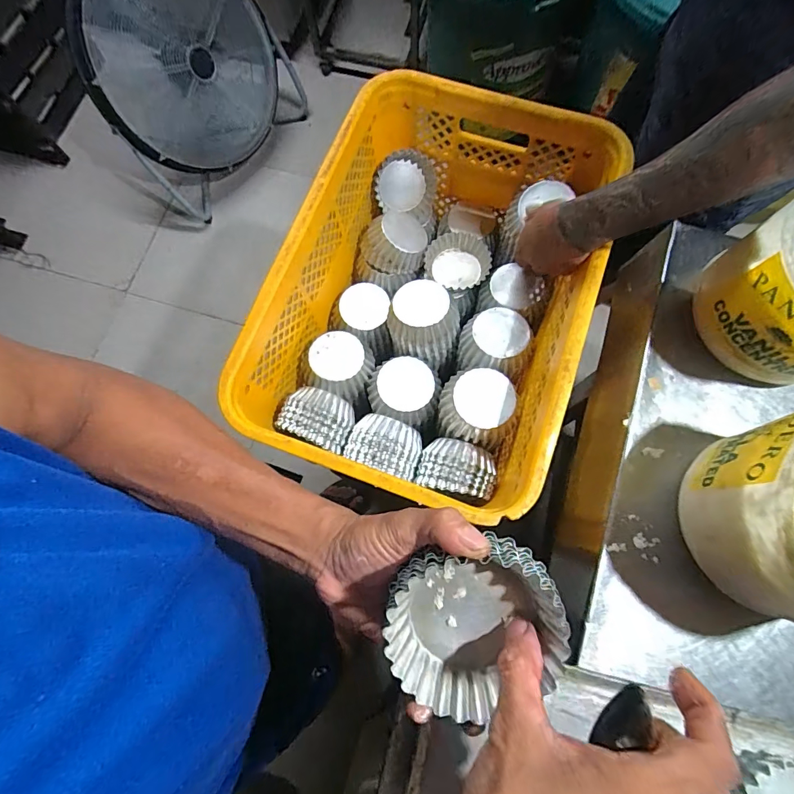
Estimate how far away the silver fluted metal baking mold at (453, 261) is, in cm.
66.6
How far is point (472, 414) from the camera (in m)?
0.517
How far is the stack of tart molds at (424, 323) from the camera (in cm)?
60.5
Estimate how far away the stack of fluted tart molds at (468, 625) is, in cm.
26.1
